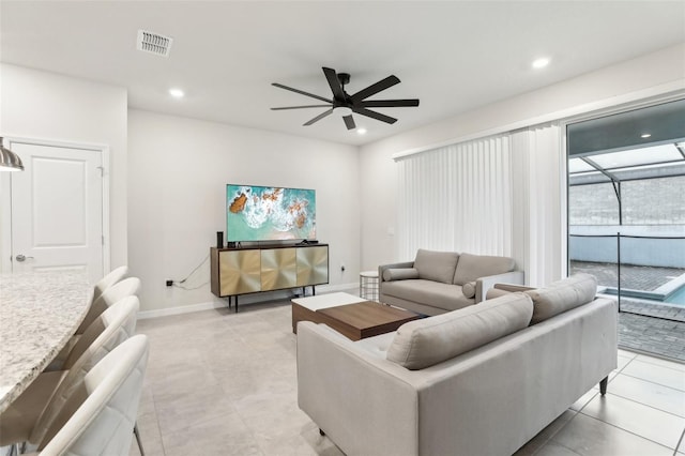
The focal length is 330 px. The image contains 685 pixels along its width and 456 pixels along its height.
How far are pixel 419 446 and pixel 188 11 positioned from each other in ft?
9.69

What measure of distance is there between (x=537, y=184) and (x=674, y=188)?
6.76 ft

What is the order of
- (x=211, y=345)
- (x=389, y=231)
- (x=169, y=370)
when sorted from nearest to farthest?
(x=169, y=370) → (x=211, y=345) → (x=389, y=231)

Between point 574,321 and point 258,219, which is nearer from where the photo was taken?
point 574,321

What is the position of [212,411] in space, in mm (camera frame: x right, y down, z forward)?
(-878, 1240, 2195)

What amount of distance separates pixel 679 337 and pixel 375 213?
4.16 m

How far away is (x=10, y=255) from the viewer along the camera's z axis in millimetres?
3121

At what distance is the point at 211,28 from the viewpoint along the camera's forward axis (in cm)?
255

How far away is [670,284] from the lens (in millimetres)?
4816

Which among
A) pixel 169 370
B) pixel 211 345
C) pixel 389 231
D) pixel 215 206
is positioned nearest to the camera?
pixel 169 370

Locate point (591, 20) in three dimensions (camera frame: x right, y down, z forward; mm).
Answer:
(1899, -1580, 2480)

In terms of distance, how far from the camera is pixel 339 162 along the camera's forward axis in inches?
241

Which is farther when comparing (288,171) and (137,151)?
(288,171)

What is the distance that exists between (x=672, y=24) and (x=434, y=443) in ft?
11.6

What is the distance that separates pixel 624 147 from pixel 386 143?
11.0ft

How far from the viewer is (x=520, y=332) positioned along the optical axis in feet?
5.46

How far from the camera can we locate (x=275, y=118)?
4.68 meters

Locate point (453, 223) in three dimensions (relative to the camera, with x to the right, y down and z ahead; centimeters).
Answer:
(160, -7, 469)

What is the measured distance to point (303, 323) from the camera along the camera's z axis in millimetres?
1879

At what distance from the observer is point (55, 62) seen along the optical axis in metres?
3.07

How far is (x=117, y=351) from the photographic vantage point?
981 mm

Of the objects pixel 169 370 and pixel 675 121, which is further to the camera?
pixel 675 121

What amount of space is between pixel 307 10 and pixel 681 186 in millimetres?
4863
